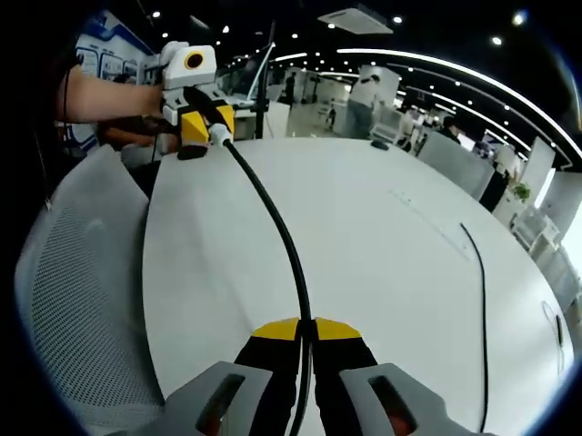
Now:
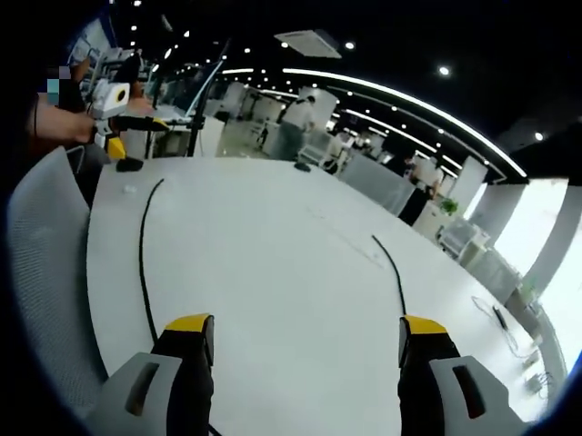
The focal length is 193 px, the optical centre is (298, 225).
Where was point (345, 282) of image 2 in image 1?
[435, 278]
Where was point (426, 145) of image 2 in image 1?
[494, 123]
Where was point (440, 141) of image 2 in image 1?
[507, 118]
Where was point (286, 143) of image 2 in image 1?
[356, 123]
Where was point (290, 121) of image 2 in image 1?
[357, 100]
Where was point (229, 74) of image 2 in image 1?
[283, 61]
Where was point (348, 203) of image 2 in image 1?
[431, 186]
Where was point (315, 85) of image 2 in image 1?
[373, 63]
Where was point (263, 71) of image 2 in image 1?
[317, 54]
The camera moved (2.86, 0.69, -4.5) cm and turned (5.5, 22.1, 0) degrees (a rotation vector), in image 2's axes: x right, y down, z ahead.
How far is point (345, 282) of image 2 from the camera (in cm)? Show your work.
Match in image 1: (435, 278)
Lens distortion: too large to triangulate
Depth ≈ 37.2 cm
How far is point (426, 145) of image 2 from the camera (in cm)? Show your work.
Match in image 1: (494, 123)
Lens distortion: too large to triangulate
Depth ≈ 494.3 cm
